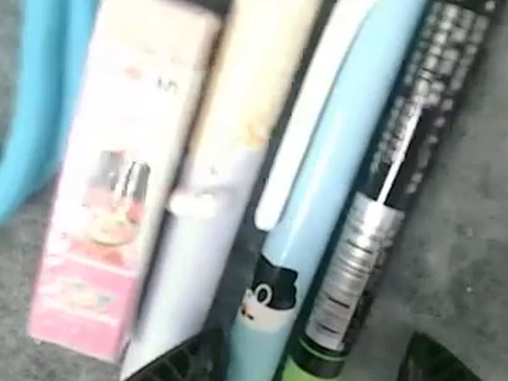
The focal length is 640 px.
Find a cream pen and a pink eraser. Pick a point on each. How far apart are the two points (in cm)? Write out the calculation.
Cream pen: pixel (241, 82), depth: about 9.7 cm
Pink eraser: pixel (113, 231), depth: about 10.1 cm
Offset across the image: about 3.0 cm
Depth offset = 10.1 - 9.7 = 0.4 cm
Total distance = sqrt(offset across the image^2 + depth offset^2) = sqrt(3.0^2 + 0.4^2) = 3.0 cm
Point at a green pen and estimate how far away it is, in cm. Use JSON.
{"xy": [411, 139], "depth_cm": 10.5}
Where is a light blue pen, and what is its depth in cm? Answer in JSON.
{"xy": [304, 231], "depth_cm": 11.1}
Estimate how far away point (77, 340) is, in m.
0.11
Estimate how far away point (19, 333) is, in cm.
12.6
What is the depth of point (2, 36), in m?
0.10
